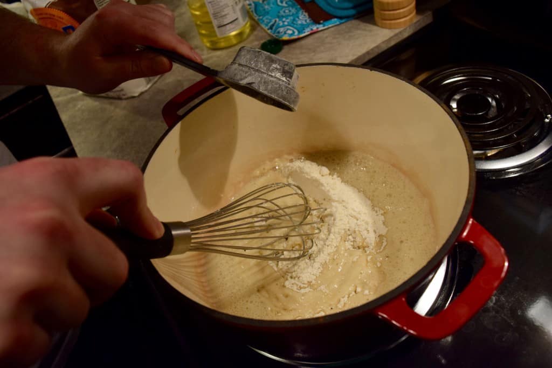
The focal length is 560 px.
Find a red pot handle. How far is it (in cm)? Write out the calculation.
Position in the image: (463, 299)
Endpoints: (409, 332), (503, 249)
Span in pixels = √((503 − 409)² + (332 − 249)²) = 125 px
Actual span ≈ 8.7 cm
Depth = focal length × actual span / span in pixels = 560 × 8.7 / 125 = 39.0 cm
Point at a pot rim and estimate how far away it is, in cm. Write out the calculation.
Position in the image: (384, 297)
Endpoints: (193, 302), (473, 173)
Span in pixels = √((473 − 193)² + (302 − 173)²) = 308 px
Actual span ≈ 21.5 cm
Depth = focal length × actual span / span in pixels = 560 × 21.5 / 308 = 39.1 cm
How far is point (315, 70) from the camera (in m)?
0.564
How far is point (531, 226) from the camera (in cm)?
48.6
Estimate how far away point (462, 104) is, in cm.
56.6
